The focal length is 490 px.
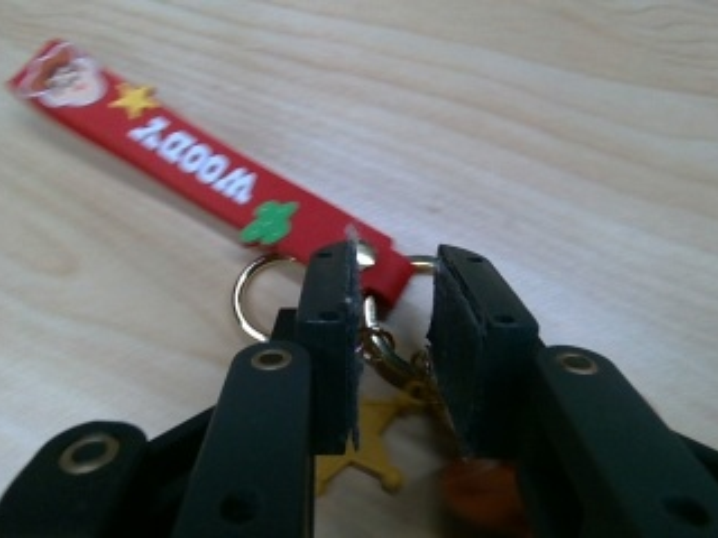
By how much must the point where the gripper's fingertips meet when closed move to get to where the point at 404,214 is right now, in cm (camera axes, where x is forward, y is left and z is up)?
(1.4, -0.4, 2.1)

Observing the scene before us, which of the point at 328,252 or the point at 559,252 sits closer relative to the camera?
the point at 328,252

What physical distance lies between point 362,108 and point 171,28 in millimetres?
60

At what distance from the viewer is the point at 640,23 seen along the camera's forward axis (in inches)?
6.03

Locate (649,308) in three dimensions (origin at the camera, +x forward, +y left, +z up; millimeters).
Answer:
(125, -74, -10)

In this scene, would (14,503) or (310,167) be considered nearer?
(14,503)

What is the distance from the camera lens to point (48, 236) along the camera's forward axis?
117 millimetres

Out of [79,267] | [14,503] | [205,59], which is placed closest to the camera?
[14,503]

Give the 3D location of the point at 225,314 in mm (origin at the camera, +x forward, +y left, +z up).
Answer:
(115, 32, -11)

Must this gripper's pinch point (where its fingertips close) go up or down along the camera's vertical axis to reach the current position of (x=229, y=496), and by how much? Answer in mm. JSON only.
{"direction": "down", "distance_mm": 16}

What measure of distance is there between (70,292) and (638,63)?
171 mm

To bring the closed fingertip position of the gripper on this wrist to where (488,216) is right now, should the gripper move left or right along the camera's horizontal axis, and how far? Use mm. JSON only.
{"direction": "right", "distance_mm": 26}

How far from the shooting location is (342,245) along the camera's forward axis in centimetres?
9.4

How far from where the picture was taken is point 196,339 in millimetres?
113

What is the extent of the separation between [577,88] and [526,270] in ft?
0.199

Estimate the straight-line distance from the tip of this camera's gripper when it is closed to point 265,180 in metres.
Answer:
0.041

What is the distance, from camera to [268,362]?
72mm

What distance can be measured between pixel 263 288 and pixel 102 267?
0.128 feet

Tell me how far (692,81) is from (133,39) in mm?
166

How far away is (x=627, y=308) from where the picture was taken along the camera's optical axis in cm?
12.4

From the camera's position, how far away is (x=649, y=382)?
0.390 ft

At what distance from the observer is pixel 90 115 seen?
11.6 cm

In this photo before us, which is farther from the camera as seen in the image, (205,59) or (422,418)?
(205,59)

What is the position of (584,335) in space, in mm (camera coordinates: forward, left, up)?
(121, -56, -16)

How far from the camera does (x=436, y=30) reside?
146mm

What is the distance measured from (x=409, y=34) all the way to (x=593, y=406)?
0.396ft

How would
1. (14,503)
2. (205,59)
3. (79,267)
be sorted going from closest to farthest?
(14,503) < (79,267) < (205,59)
